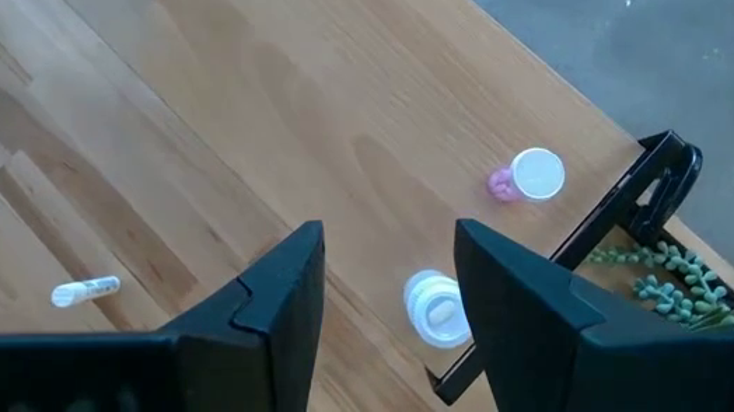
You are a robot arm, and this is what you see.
Laying a cloth over one half of the frame, right or left, which half leaves the white cap @ column 534, row 177 covered?
right

Left or right: which direction should I push the white cap @ column 534, row 177 to close its gap with the photo's centre line?
left

